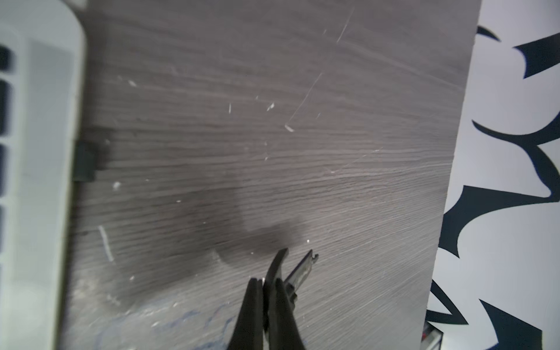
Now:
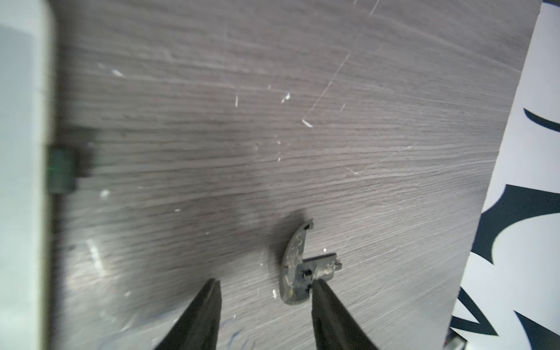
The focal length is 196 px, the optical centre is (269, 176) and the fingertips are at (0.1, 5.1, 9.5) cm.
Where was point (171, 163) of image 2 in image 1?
[174, 159]
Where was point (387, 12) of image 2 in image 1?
[351, 39]
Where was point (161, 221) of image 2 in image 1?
[164, 211]
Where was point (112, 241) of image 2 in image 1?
[121, 228]
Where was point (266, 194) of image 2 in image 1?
[255, 189]
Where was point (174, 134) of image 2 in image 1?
[177, 134]
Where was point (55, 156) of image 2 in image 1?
[80, 150]
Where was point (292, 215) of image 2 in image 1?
[279, 208]
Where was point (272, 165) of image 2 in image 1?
[260, 163]
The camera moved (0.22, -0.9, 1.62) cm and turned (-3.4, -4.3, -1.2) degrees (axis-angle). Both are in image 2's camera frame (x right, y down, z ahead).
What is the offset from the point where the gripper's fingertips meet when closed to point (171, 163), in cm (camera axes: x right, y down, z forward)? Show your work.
In image 1: (174, 159)
Lens distortion: small
Without the rotation = (174, 159) rotated by (3.4, 4.3, 1.2) degrees = (191, 146)
Disparity in x = 191 - 171 = 20 px
Pixels from centre = 191 - 269 = -78 px
Depth = (focal length × move right - pixels from centre × move ahead) / disparity = (196 × 0.22 - (-78) × 1.62) / 20 = (43.12 - (-126.36)) / 20 = 169.48 / 20 = 8.5 cm
Right of the camera = (x - centre x) × depth / focal length = (171 - 269) × 8.5 / 196 = -4.2 cm
Down from the camera = (y - centre y) × depth / focal length = (163 - 176) × 8.5 / 196 = -0.6 cm
Offset = (right, down, depth) - fingertips = (-4.2, -0.6, 8.5) - (0.1, 5.1, 9.5) = (-4.3, -5.7, -1.0) cm
Would closing now pinch that exact spot? no
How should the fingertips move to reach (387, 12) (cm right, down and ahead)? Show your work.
In image 1: (351, 39)
Lens distortion: small
Without the rotation = (351, 39) rotated by (3.4, 4.3, 1.2) degrees = (376, 17)
Disparity in x = 376 - 387 = -11 px
Pixels from centre = 376 - 269 = 107 px
Depth = (focal length × move right - pixels from centre × move ahead) / disparity = (196 × 0.22 - 107 × 1.62) / (-11) = (43.12 - 173.34) / (-11) = -130.22 / (-11) = 11.8 cm
Right of the camera ≈ 7.1 cm
Down from the camera ≈ -9.3 cm
Offset = (right, down, depth) - fingertips = (7.1, -9.3, 11.8) - (0.1, 5.1, 9.5) = (7.0, -14.4, 2.3) cm
Would closing now pinch that exact spot? no
